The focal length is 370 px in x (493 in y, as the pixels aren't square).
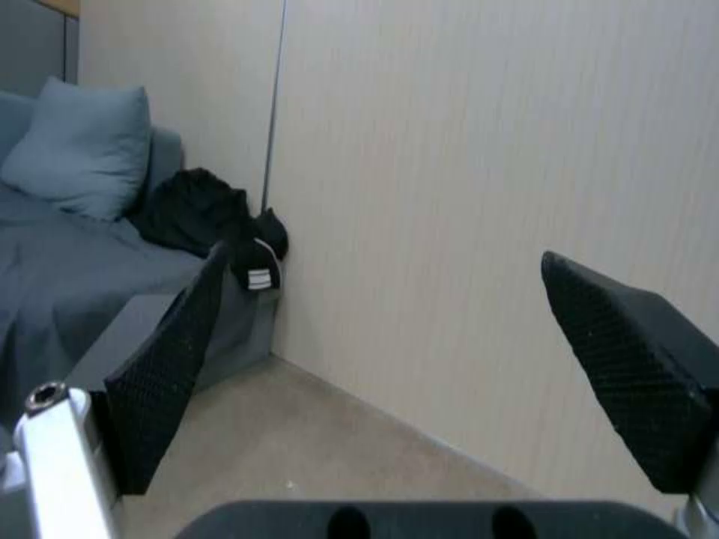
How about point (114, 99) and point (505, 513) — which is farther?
point (114, 99)

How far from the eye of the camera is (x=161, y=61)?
1.50m

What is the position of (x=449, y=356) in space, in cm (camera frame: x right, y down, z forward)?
(24.9, 18.0, 104.7)

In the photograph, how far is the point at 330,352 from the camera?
1.23 metres

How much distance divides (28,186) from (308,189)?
1.01 metres

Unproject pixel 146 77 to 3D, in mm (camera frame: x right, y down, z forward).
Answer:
(-915, -624, 1550)

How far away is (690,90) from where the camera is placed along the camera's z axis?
77.7cm

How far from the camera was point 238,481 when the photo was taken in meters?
0.80

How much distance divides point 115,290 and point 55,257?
0.699 feet

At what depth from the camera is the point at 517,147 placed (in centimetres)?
93.6

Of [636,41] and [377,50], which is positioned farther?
[377,50]

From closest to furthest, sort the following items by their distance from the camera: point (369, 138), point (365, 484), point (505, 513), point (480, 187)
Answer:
point (505, 513) → point (365, 484) → point (480, 187) → point (369, 138)

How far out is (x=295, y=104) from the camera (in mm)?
1228

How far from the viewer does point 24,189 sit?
1294 millimetres

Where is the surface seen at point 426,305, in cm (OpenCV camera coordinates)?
(18.9, 7.1, 106.8)

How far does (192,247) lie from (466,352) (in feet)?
2.73

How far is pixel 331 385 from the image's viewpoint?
1231 mm

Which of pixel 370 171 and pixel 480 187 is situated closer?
pixel 480 187

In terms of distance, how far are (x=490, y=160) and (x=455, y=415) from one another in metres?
0.54

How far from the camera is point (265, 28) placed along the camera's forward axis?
1260 millimetres

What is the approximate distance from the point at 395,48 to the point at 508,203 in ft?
1.53

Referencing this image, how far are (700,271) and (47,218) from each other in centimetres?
170.8

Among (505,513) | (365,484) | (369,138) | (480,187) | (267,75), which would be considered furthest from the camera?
(267,75)
